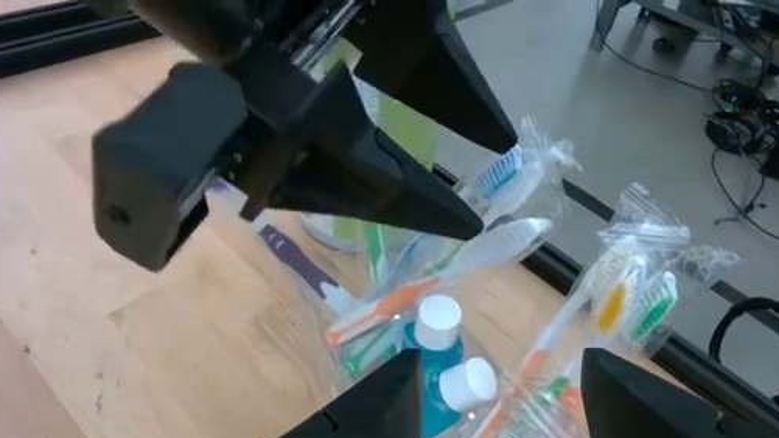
| shift to point the gripper at the white cap seen at (x=467, y=381) | 4 millimetres to the left / 77 millimetres down |
| axial distance tip to the white cap seen at (x=467, y=381) | 118 millimetres |
